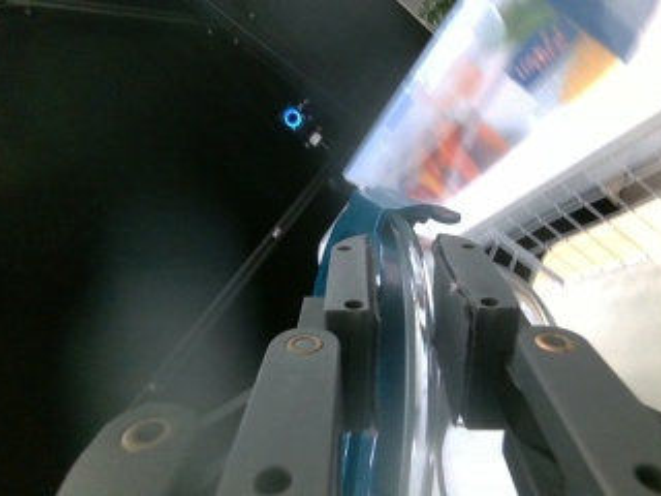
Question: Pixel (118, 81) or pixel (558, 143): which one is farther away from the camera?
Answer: pixel (118, 81)

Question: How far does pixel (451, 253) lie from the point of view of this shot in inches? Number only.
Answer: 4.1

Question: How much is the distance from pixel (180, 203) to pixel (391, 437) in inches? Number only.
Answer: 52.5

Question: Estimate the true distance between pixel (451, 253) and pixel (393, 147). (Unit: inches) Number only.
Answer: 6.3

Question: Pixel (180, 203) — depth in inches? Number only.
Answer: 52.7

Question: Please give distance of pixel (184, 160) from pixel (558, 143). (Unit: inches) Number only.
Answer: 52.6

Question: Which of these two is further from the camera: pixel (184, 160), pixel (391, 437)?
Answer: pixel (184, 160)

